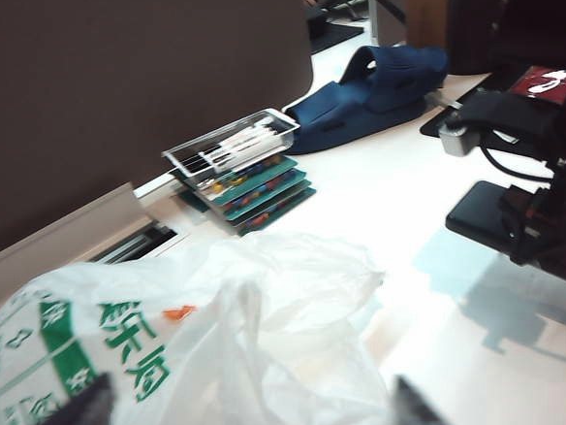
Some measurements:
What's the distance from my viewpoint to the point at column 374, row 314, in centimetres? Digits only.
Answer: 42.0
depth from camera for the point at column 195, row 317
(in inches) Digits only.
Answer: 9.9
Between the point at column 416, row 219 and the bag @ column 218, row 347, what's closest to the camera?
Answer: bag @ column 218, row 347
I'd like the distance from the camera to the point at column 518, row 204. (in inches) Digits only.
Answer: 12.0
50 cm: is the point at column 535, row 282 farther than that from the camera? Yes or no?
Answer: no
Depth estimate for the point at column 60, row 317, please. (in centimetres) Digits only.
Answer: 27.5
